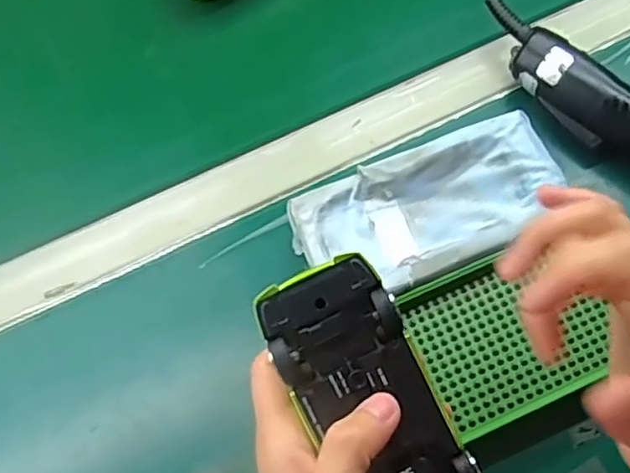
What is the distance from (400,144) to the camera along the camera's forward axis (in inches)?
17.20

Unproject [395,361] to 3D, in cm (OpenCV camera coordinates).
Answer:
(3.3, 5.0, 25.4)

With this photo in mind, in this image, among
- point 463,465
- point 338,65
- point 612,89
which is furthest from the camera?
point 338,65

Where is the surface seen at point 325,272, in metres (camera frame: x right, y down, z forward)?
(0.005, 0.015, 0.259)

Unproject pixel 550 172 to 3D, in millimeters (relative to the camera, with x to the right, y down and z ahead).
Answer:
(143, -39, 375)

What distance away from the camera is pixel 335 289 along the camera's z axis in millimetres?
256

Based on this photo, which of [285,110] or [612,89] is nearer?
[612,89]

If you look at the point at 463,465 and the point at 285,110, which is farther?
the point at 285,110

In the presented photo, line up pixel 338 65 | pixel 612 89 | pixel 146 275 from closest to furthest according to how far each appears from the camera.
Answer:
pixel 612 89 < pixel 146 275 < pixel 338 65

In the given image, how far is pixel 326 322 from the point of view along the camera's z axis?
256mm

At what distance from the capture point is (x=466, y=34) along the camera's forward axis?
44.8 centimetres

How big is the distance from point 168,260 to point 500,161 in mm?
218

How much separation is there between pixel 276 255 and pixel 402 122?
0.12 metres

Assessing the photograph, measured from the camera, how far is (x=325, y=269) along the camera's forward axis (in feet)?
0.85

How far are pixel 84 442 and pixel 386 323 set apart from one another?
0.740ft

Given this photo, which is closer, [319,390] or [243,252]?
[319,390]

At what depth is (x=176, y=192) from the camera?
455mm

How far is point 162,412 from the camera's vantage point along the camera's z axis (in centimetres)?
38.8

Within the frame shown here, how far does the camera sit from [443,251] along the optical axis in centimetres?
36.5

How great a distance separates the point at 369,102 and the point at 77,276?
0.22 metres

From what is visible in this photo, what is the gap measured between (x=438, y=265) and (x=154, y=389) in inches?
7.21

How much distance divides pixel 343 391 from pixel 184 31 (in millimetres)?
395

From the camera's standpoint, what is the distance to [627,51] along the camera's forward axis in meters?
0.43
